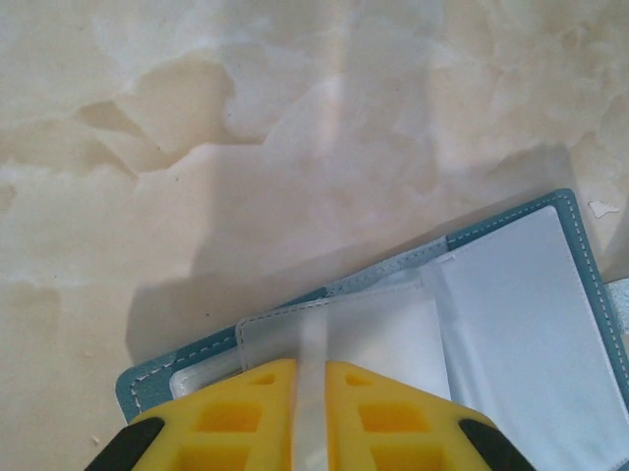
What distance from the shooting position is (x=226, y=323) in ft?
0.34

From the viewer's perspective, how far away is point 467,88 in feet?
0.44

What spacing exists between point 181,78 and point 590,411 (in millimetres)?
170

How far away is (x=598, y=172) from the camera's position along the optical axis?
152 millimetres

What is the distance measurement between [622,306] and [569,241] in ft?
0.13

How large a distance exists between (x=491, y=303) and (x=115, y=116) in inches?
4.78

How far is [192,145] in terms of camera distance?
0.10 m

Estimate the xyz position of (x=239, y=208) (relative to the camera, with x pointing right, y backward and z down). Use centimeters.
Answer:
(-1.9, -10.6, -0.8)

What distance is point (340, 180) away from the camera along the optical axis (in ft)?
0.38

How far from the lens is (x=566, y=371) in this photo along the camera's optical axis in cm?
13.0

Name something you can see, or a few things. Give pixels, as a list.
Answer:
- clear pocket leaf (334, 333)

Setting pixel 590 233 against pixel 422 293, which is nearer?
pixel 422 293

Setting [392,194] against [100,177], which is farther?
[392,194]

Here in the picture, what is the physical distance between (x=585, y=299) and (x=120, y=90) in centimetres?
16.2

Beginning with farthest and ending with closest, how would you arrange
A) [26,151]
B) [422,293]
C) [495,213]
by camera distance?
[495,213] > [422,293] > [26,151]

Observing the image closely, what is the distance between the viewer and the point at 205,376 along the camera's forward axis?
3.80 inches

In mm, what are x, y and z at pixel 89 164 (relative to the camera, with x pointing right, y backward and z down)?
(-54, -95, -18)

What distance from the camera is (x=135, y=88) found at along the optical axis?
0.10 m
